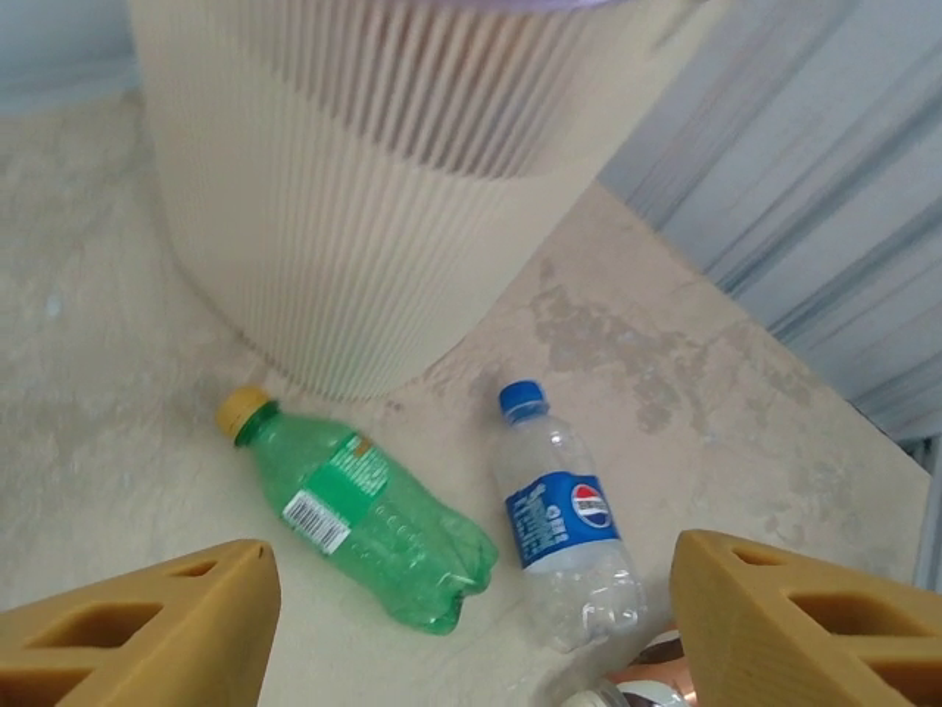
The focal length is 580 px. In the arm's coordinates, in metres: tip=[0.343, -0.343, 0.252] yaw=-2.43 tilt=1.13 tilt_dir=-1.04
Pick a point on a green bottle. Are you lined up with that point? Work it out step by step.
Green bottle: pixel (331, 485)
Spot straight below the gripper: (291, 699)
Offset right in the picture ≈ -0.004 m
Offset up in the picture ≈ 0.083 m
Picture right, in the arm's axes = (cos(yaw), sin(yaw)) = (cos(-2.43), sin(-2.43)) = (-0.757, -0.653)
Picture up, in the arm's axes = (-sin(yaw), cos(yaw)) = (0.653, -0.757)
Move = offset right * picture right + offset up * picture up = -0.004 * (-0.757, -0.653) + 0.083 * (0.653, -0.757) = (0.057, -0.060) m
Target = tip + move = (0.343, -0.343) + (0.057, -0.060) = (0.400, -0.403) m
Length of the move = sqrt(0.057^2 + (-0.060)^2) = 0.083 m
Lined up (within 0.02 m)? 0.083 >= 0.02, so no
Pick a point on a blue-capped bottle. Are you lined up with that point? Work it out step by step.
Blue-capped bottle: pixel (583, 585)
Spot straight below the gripper: (291, 699)
Offset right in the picture ≈ 0.134 m
Offset up in the picture ≈ 0.053 m
Picture right, in the arm's axes = (cos(yaw), sin(yaw)) = (cos(-2.43), sin(-2.43)) = (-0.757, -0.653)
Picture up, in the arm's axes = (-sin(yaw), cos(yaw)) = (0.653, -0.757)
Move = offset right * picture right + offset up * picture up = 0.134 * (-0.757, -0.653) + 0.053 * (0.653, -0.757) = (-0.067, -0.128) m
Target = tip + move = (0.343, -0.343) + (-0.067, -0.128) = (0.276, -0.471) m
Length of the move = sqrt((-0.067)^2 + (-0.128)^2) = 0.144 m
Lined up (within 0.02 m)? 0.144 >= 0.02, so no
